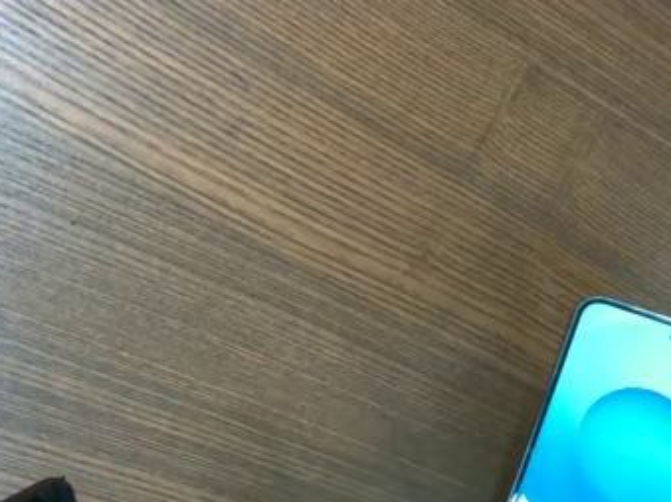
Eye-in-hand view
So how far away from us is point (256,208) in this picture, in inches? No need to be exact.

8

So how far away from us is point (600,303) in this picture, in inches? No need to be exact.

9

So how far away from us is point (594,301) in this picture, in inches? No need to be exact.

9

